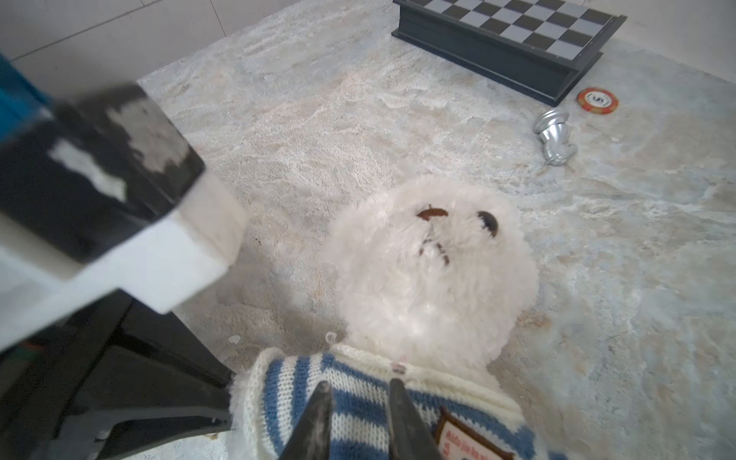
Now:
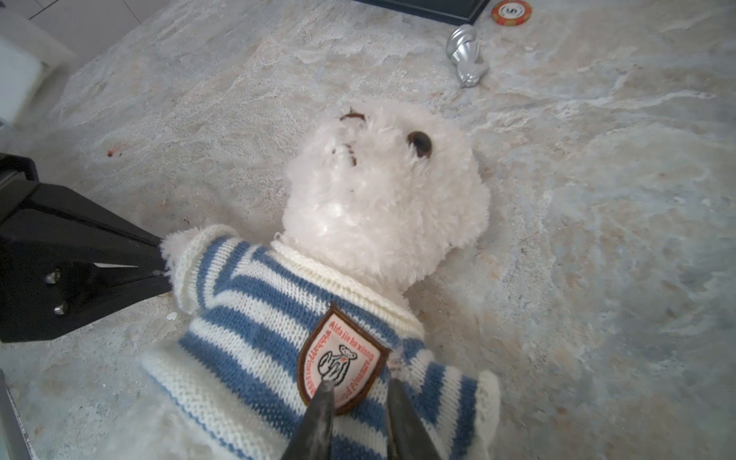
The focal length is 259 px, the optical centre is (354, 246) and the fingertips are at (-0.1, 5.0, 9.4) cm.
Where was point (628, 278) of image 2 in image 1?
[724, 404]
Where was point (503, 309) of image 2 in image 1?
[590, 410]
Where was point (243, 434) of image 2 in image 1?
out of view
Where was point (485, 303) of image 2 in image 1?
[569, 399]
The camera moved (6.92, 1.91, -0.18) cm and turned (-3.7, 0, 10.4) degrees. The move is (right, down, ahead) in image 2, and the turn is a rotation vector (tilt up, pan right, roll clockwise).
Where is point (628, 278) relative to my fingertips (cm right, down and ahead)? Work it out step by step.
Match in image 1: (724, 404)
Lens distortion: small
With the camera's turn undone = (724, 404) rotated by (3.7, 0, -10.4) degrees = (734, 316)
Shift in x = 734 - 628 = 106 px
Pixels from centre = 734 - 354 = 380 px
Depth = (focal length * move right - pixels from centre * move ahead) / shift = (259 * 6.92 - 380 * (-0.18)) / 106 = (1792.28 - (-68.4)) / 106 = 1860.68 / 106 = 17.6 cm
Right of the camera ~ 18.6 cm
Down from the camera ~ 1.9 cm
From the fingertips = (right, down, depth) - fingertips = (18.6, 1.9, 17.6) - (-0.1, 5.0, 9.4) = (18.7, -3.1, 8.2) cm
Between the fingers? no
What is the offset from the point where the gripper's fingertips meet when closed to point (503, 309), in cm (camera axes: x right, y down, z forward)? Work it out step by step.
Match in image 1: (590, 410)
Lens distortion: small
With the camera's turn undone = (590, 410) rotated by (3.7, 0, -10.4) degrees = (606, 344)
Shift in x = 606 - 503 = 103 px
Pixels from centre = 606 - 354 = 252 px
Depth = (focal length * move right - pixels from centre * move ahead) / shift = (259 * 6.92 - 252 * (-0.18)) / 103 = (1792.28 - (-45.36)) / 103 = 1837.64 / 103 = 17.8 cm
Right of the camera ~ 10.2 cm
Down from the camera ~ 4.1 cm
From the fingertips = (right, down, depth) - fingertips = (10.2, 4.1, 17.8) - (-0.1, 5.0, 9.4) = (10.3, -0.9, 8.4) cm
Between the fingers? no
